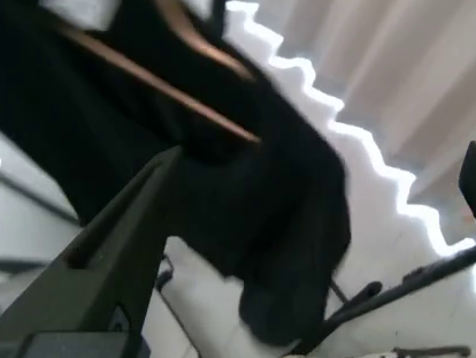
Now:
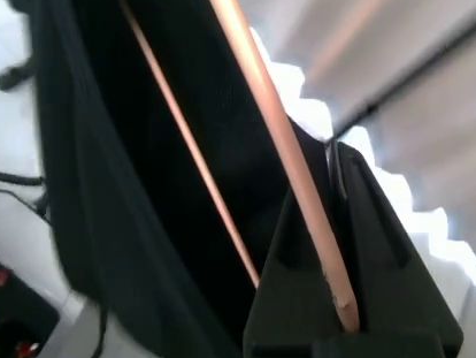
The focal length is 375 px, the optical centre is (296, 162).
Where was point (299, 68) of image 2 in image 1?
[409, 173]
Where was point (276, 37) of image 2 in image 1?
[388, 142]
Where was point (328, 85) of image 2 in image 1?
[439, 194]
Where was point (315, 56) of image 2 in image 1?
[427, 164]
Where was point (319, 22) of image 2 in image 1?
[435, 132]
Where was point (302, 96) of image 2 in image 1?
[410, 201]
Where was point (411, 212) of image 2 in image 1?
out of view
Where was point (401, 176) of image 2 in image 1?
out of view
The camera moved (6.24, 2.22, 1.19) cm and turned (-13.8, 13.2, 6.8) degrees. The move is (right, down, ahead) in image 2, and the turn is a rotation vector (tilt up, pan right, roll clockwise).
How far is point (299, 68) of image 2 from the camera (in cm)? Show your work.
In image 1: (409, 173)
Lens distortion: small
With the camera's turn undone = (409, 173) rotated by (13.8, -13.2, -6.8) degrees = (316, 74)
Shift in x = 316 - 299 = 17 px
Pixels from centre = 316 - 296 = 20 px
Depth = (focal length * move right - pixels from centre * move ahead) / shift = (375 * 6.24 - 20 * 1.19) / 17 = (2340 - 23.8) / 17 = 2316.2 / 17 = 136.2 cm
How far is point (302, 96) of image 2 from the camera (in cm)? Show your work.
In image 1: (410, 201)
Lens distortion: small
With the camera's turn undone = (410, 201) rotated by (13.8, -13.2, -6.8) degrees = (319, 102)
Shift in x = 319 - 302 = 17 px
Pixels from centre = 319 - 296 = 23 px
Depth = (focal length * move right - pixels from centre * move ahead) / shift = (375 * 6.24 - 23 * 1.19) / 17 = (2340 - 27.37) / 17 = 2312.63 / 17 = 136.0 cm
